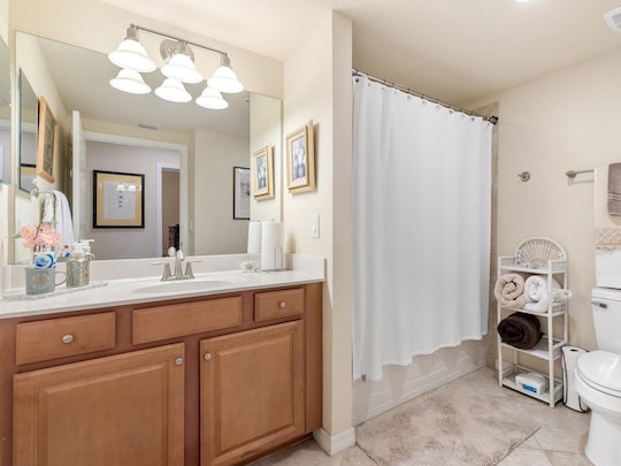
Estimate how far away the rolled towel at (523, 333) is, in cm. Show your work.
Opposite edges: (497, 333), (543, 333)
True size ~ 30.9 cm
Apparent size = 543 - 497 = 46 px
Focal length ~ 320 px
Distance from the camera = focal length * true size / apparent size = 320 * 30.9 / 46 = 215.0 cm
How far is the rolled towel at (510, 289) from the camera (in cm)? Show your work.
Opposite edges: (510, 273), (510, 308)
True size ~ 24.9 cm
Apparent size = 308 - 273 = 35 px
Distance from the camera = focal length * true size / apparent size = 320 * 24.9 / 35 = 227.7 cm
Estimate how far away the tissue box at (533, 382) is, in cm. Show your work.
Opposite edges: (514, 376), (547, 388)
True size ~ 23.7 cm
Apparent size = sqrt((547 - 514)**2 + (388 - 376)**2) = 35 px
Distance from the camera = focal length * true size / apparent size = 320 * 23.7 / 35 = 216.7 cm
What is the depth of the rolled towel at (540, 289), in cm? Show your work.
Opposite edges: (524, 288), (561, 288)
True size ~ 25.2 cm
Apparent size = 561 - 524 = 37 px
Distance from the camera = focal length * true size / apparent size = 320 * 25.2 / 37 = 217.9 cm
